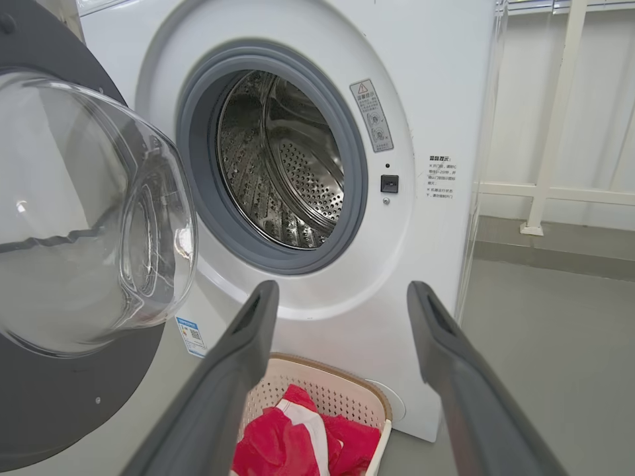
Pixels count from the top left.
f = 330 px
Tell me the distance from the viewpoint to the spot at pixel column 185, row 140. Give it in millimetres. 568 millimeters
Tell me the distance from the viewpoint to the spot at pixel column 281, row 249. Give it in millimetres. 621 millimeters
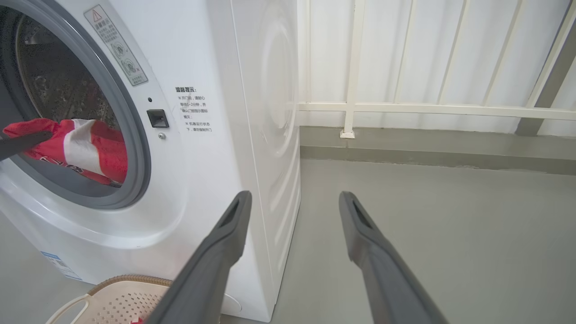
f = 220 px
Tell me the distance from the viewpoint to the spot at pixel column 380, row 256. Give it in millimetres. 73 millimeters
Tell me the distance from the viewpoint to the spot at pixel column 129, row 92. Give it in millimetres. 263 millimeters
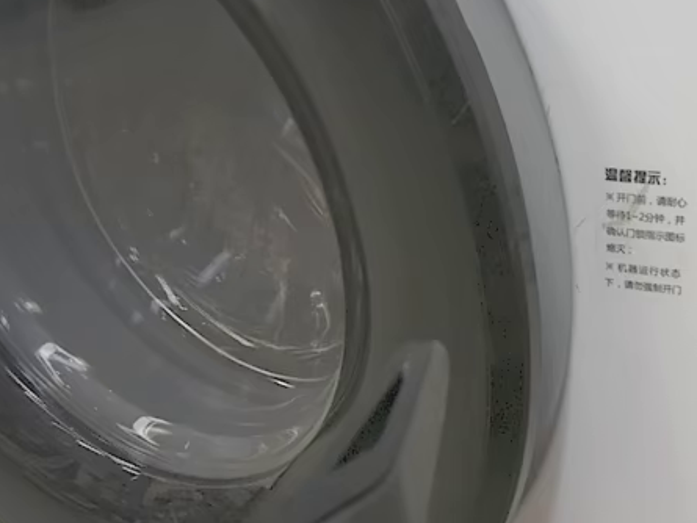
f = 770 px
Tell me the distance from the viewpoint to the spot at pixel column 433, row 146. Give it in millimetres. 262 millimeters
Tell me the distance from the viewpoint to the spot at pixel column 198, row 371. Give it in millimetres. 522 millimeters
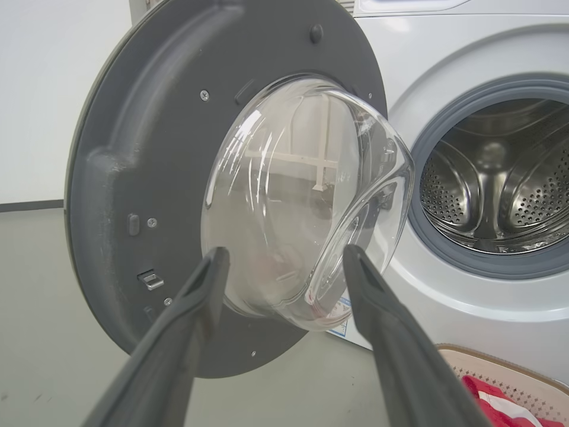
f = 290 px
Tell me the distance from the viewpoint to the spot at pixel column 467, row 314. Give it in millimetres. 568 millimeters
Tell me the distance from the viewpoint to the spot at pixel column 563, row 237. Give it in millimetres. 484 millimeters
